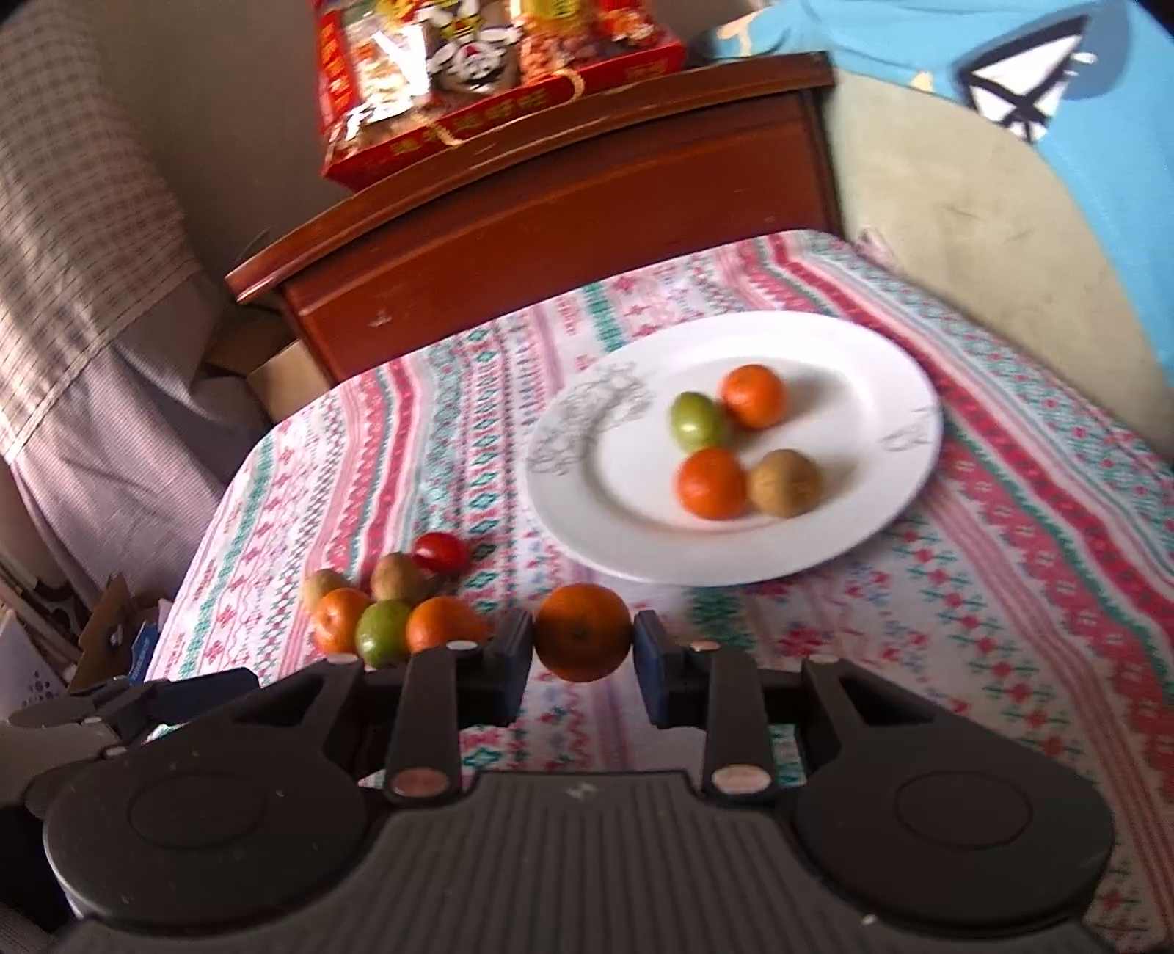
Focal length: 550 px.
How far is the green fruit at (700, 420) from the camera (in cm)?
25.7
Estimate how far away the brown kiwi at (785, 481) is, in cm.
20.7
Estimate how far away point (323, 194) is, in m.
0.654
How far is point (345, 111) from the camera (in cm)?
44.5
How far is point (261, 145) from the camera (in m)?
0.583
